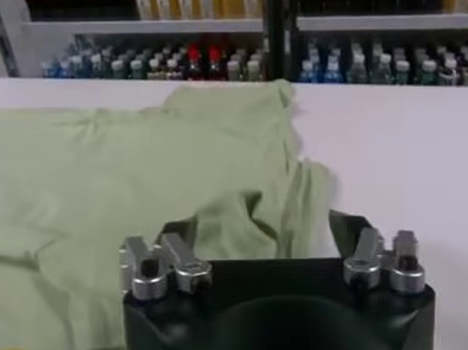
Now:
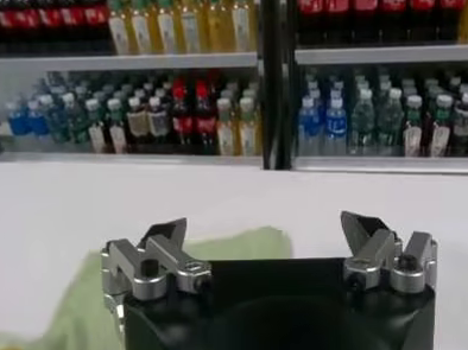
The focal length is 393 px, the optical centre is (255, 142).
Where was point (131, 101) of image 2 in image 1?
[151, 62]
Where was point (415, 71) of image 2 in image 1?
[406, 41]
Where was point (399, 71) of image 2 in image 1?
[392, 41]
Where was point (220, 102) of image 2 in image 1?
[230, 64]
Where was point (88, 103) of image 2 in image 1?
[113, 64]
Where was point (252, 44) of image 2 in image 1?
[259, 12]
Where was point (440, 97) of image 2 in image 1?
[425, 63]
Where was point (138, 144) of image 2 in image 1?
hidden
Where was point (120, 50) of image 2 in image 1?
[143, 15]
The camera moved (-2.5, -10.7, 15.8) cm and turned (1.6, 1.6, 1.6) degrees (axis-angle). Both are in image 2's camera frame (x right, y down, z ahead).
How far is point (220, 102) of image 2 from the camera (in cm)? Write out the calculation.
In image 1: (230, 64)
Lens distortion: small
Without the rotation = (230, 64) rotated by (-1.6, -1.6, -1.6) degrees = (217, 76)
Disparity in y = 76 - 102 = -26 px
Pixels from centre = 76 - 142 = -66 px
Depth = (focal length * move down - pixels from centre * move ahead) / disparity = (393 * (-10.7) - (-66) * 15.8) / (-26) = (-4205.1 - (-1042.8)) / (-26) = -3162.3 / (-26) = 121.6 cm
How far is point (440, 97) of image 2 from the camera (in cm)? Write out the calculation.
In image 1: (425, 63)
Lens distortion: small
Without the rotation = (425, 63) rotated by (-1.6, -1.6, -1.6) degrees = (409, 71)
Disparity in x = 409 - 440 = -31 px
Pixels from centre = 409 - 255 = 154 px
Depth = (focal length * move right - pixels from centre * move ahead) / disparity = (393 * (-2.5) - 154 * 15.8) / (-31) = (-982.5 - 2433.2) / (-31) = -3415.7 / (-31) = 110.2 cm
